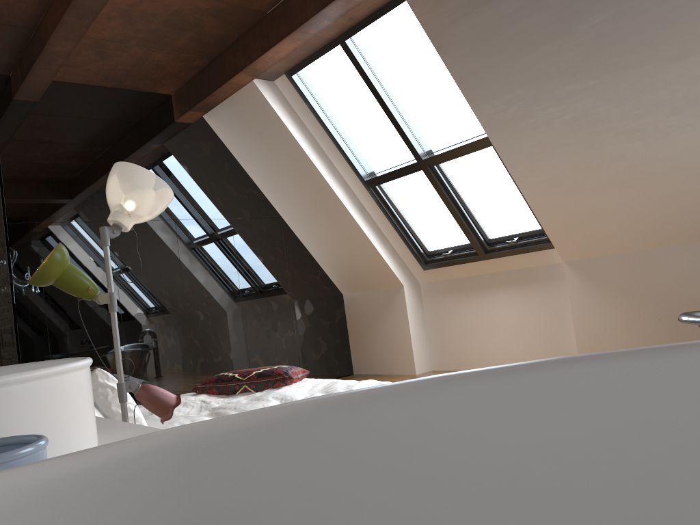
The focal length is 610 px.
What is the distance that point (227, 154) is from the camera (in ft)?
22.5

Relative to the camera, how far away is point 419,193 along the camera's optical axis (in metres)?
6.08

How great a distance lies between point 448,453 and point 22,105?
6327mm

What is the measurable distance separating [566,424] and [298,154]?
619cm

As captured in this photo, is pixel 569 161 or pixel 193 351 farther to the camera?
pixel 193 351

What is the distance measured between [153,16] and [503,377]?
5.28m

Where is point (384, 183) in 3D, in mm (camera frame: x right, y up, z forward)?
(357, 815, 6261)

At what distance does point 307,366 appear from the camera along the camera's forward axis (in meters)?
7.15

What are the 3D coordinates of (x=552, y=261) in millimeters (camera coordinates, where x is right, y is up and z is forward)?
(1884, 10, 5634)

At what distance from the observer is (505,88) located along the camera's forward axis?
445 cm

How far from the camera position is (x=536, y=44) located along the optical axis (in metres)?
4.10

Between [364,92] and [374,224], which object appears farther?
[374,224]

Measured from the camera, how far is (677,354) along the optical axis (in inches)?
8.2

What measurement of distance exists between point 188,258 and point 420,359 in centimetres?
277

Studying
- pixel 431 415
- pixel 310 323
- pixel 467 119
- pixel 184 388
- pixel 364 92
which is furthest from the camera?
pixel 310 323

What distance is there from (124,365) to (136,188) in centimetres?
395

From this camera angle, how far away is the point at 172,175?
6.40 metres

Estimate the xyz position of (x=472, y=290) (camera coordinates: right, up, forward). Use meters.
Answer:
(1.29, -0.29, 6.39)

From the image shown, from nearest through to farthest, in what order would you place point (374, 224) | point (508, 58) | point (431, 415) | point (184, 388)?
point (431, 415) < point (508, 58) < point (184, 388) < point (374, 224)

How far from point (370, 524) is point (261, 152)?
6571 millimetres

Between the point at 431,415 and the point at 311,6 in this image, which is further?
the point at 311,6

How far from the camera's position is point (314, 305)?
24.1ft

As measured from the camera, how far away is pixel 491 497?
0.68 feet
